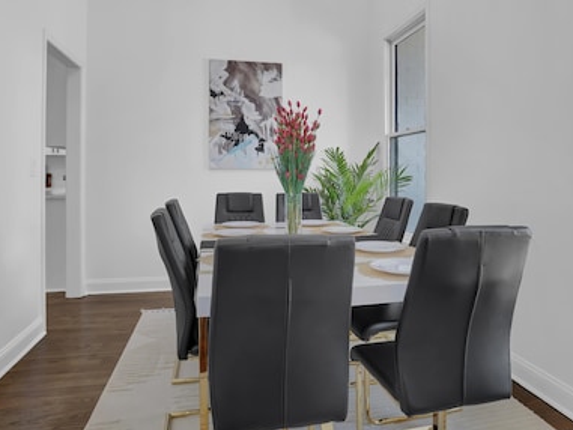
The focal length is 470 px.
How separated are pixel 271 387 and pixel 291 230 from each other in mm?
1175

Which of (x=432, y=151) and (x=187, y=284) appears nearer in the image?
(x=187, y=284)

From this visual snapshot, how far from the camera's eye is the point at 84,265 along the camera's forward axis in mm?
4577

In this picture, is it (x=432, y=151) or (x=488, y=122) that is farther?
(x=432, y=151)

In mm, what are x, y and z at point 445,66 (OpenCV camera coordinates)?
(1163, -1080, 3259)

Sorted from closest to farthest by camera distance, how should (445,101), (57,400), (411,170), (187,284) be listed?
(187,284) < (57,400) < (445,101) < (411,170)

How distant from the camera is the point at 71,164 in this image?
4382mm

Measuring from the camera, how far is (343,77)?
4.87 m

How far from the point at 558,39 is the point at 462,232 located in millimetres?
1482

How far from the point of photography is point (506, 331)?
1.52m

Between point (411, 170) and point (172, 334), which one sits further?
point (411, 170)

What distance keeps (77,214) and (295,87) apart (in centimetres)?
240

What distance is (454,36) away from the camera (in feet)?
10.2

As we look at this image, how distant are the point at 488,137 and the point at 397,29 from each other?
5.76 feet

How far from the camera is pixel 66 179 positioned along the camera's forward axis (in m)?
4.39

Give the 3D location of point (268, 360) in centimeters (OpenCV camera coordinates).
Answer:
(-5, 41, 138)

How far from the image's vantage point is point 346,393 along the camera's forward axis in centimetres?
145

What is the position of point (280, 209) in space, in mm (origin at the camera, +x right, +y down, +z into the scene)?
(-37, -49, 3600)

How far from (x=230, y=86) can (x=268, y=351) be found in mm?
3700

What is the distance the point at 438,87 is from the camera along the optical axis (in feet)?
11.1

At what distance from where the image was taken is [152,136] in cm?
460

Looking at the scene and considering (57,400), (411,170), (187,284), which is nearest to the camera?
(187,284)

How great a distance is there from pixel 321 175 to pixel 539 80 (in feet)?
8.87
